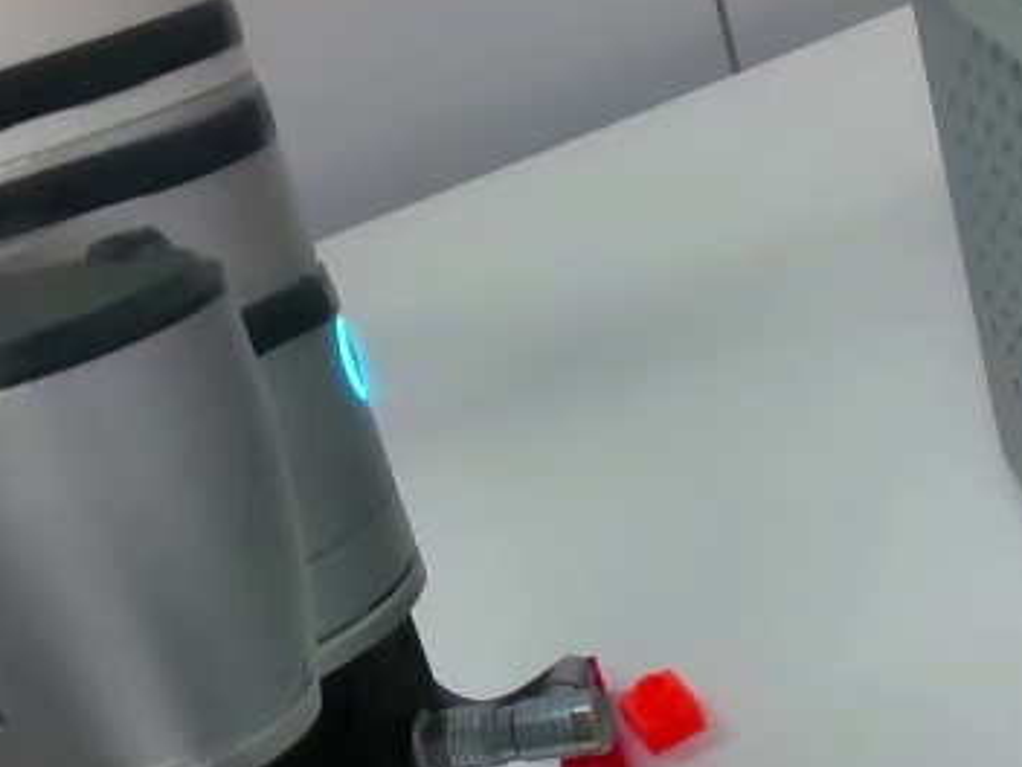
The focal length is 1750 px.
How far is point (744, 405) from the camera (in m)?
0.53
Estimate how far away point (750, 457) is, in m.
0.51
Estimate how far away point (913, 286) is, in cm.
55.2
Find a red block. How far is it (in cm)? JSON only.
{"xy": [660, 707], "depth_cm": 42.4}
